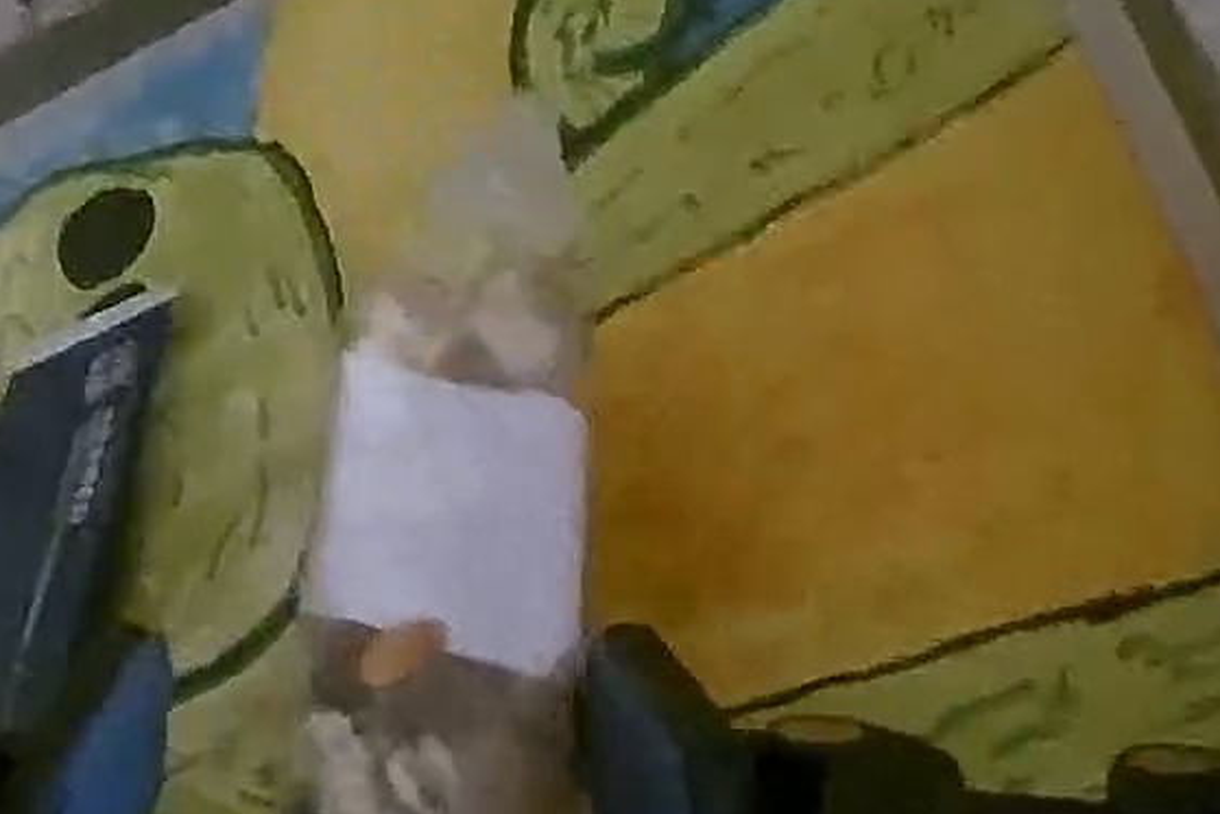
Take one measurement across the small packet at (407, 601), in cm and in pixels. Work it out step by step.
Real size ≈ 2.3 cm
Edges: (304, 592), (580, 617)
Size in pixels = √((580 − 304)² + (617 − 592)²) = 277 px
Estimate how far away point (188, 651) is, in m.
0.247
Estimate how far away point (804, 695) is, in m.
0.183
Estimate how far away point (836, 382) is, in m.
0.207
